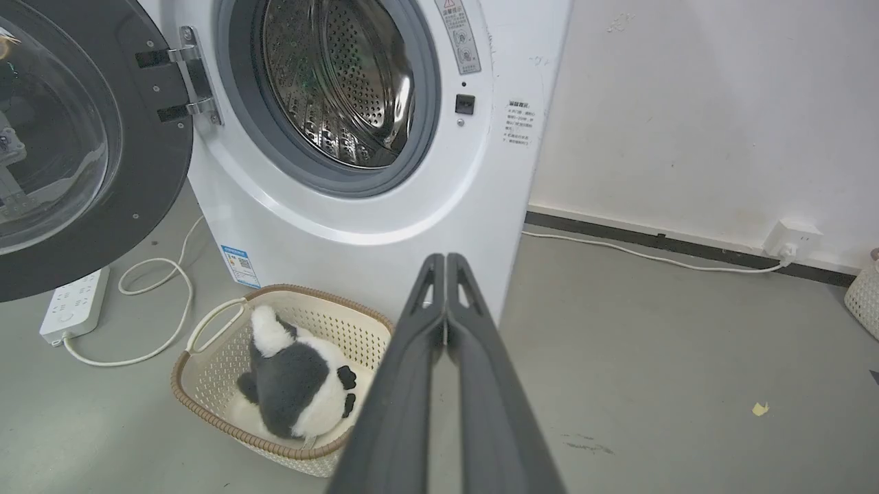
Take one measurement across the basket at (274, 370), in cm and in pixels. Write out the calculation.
Physical size ~ 25.7 cm
Edge pixels: (242, 444), (311, 289)
Size in the image = sqrt((311 - 242)**2 + (444 - 289)**2) = 170 px
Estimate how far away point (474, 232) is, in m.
0.48
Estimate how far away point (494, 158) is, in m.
0.41
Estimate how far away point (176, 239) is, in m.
0.95
